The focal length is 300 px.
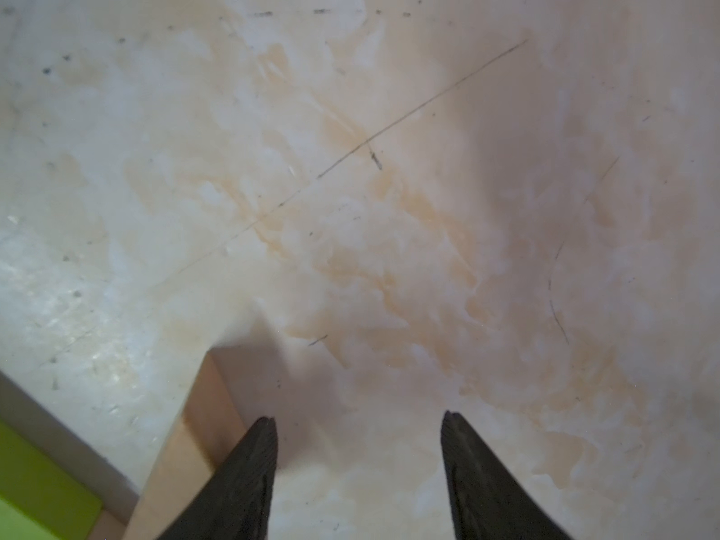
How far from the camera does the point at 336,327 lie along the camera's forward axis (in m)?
0.11

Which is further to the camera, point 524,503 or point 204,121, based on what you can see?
point 204,121

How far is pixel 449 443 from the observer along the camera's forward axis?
3.63 inches

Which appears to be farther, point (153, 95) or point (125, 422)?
point (125, 422)

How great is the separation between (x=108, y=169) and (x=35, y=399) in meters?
0.07

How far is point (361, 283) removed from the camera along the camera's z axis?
0.370ft

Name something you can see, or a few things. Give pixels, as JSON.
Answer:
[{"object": "tan triangle", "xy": [197, 420]}]

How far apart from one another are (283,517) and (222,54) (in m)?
0.16

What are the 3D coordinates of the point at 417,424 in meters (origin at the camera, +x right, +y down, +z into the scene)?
(0.026, 0.064, 0.137)

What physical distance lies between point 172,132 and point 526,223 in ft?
0.43

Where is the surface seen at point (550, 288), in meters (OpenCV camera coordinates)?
(0.086, 0.008, 0.138)

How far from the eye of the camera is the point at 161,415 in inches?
4.14

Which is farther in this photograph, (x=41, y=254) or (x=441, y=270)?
(x=441, y=270)

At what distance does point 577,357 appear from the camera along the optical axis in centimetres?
15.3

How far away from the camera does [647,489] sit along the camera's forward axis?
0.20 m

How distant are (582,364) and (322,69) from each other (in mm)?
173

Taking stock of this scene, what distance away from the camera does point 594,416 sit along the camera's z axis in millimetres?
168

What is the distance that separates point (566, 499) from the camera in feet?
0.59
